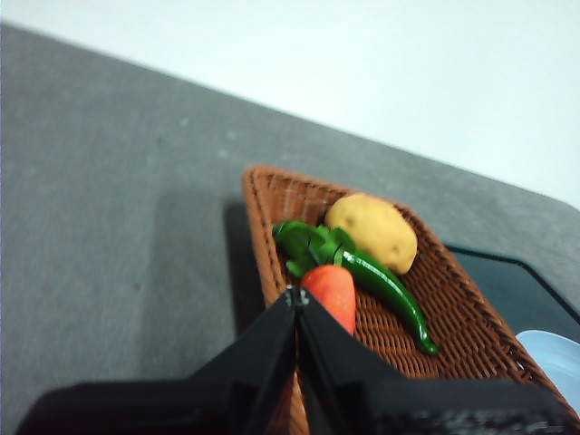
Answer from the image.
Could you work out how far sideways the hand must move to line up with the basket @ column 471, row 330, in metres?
right 0.136 m

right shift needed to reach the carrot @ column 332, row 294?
yes

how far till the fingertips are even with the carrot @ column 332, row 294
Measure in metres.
0.128 m

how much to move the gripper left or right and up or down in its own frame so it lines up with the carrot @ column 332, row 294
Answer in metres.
right 0.024 m; down 0.074 m

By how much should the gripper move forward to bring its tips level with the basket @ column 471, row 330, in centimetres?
15.7 cm

